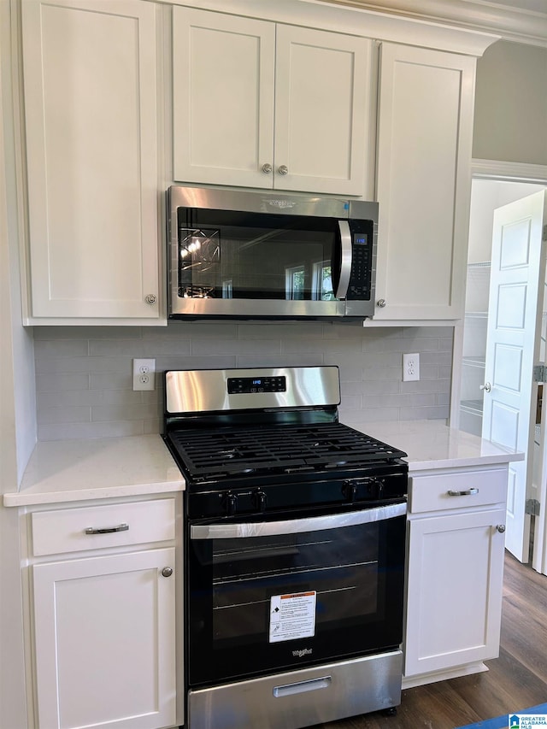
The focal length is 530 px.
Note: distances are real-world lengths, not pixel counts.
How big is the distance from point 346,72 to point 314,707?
2250mm

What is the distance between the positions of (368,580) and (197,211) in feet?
4.54

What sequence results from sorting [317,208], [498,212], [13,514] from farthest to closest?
1. [498,212]
2. [317,208]
3. [13,514]

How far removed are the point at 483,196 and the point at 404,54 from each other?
259 centimetres

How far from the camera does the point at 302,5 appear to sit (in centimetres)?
185

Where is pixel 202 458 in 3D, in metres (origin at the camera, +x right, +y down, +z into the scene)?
(-0.23, 0.31, 1.74)

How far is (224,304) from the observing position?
1863mm

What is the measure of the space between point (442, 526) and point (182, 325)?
4.12ft

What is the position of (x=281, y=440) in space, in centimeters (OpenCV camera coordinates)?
(3, 28, 200)

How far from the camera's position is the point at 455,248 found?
2197mm

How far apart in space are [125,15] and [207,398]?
1.35 m

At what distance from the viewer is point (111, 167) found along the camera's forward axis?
1765 mm

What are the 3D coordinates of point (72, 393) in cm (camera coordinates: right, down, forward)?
(-78, 11, 207)

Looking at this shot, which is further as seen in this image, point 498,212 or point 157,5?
point 498,212

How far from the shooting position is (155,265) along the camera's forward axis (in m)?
1.84

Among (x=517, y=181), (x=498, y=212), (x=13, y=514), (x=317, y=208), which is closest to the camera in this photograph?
(x=13, y=514)

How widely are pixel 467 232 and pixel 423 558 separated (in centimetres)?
132

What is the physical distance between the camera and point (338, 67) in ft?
6.46

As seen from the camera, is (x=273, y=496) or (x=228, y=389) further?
(x=228, y=389)

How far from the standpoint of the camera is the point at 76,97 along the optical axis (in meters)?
1.71

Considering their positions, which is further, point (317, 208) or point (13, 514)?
point (317, 208)

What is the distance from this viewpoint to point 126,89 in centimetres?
175

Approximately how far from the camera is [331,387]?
233cm
